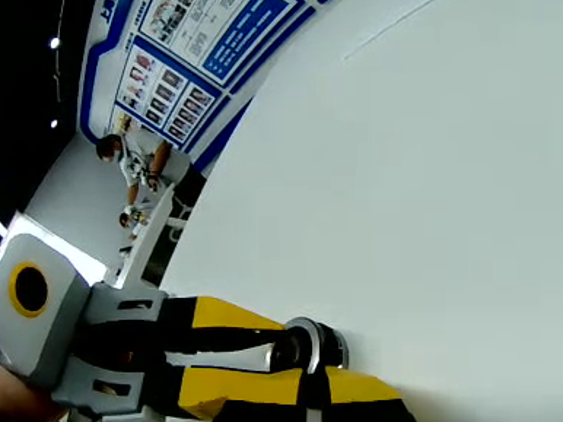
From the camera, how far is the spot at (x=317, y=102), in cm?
37 cm
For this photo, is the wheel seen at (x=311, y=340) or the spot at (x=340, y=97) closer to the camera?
the wheel seen at (x=311, y=340)
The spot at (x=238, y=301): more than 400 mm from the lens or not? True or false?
false
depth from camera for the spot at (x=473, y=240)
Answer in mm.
108 mm
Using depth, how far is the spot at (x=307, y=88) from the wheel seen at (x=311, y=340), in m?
0.41 m
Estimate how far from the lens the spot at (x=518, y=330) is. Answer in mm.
73 mm
